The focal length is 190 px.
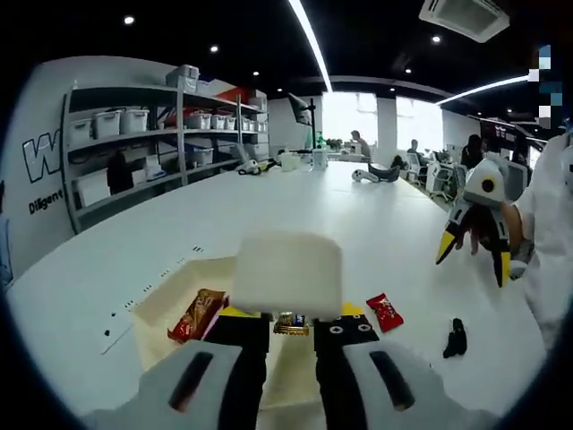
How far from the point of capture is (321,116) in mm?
4986

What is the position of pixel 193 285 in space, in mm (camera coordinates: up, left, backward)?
(-92, 126, -212)

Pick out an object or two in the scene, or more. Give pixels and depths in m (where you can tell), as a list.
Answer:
- red-brown snack packet (197, 314): 0.154 m
- red packet (386, 310): 0.164 m
- gold-and-blue candy (291, 323)
- container (161, 300): 0.164 m

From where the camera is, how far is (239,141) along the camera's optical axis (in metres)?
3.221

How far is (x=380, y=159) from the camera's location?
489.9cm

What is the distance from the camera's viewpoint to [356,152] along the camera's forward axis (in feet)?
11.072

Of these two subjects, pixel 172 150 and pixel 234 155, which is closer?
pixel 172 150

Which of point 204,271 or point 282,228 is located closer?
point 204,271

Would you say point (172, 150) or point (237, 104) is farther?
point (237, 104)

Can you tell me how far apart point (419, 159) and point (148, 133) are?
17.226ft

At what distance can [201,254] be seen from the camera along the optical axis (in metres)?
0.299

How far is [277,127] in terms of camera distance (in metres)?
5.002

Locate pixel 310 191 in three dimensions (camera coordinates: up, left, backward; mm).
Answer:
(86, -71, -681)

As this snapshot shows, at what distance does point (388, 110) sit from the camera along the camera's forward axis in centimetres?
439.3

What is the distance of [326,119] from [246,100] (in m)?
2.358

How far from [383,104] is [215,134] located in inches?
183.65

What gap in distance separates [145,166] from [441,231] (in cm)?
250.6

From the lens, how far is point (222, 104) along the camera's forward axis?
270.3 cm
